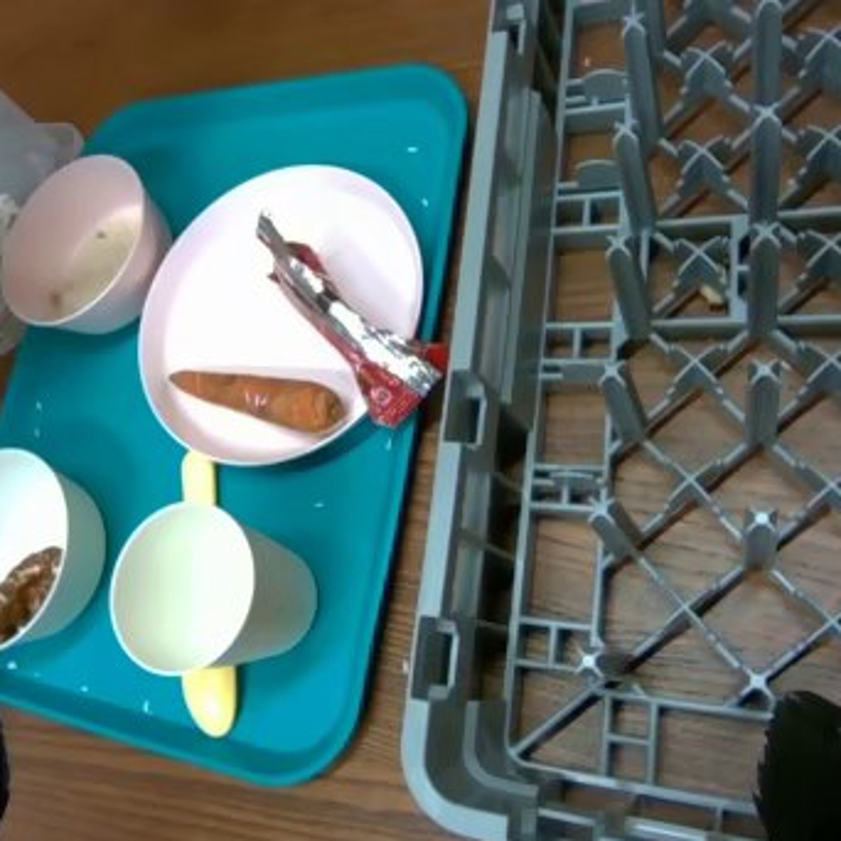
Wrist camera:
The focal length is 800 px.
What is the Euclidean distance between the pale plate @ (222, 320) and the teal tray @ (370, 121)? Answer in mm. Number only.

154

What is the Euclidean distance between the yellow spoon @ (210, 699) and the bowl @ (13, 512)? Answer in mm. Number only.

188

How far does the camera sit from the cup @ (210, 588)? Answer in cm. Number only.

36.9

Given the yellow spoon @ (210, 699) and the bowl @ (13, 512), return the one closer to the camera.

yellow spoon

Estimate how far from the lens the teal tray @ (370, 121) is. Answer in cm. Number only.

49.4

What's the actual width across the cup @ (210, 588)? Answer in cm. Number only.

9.4

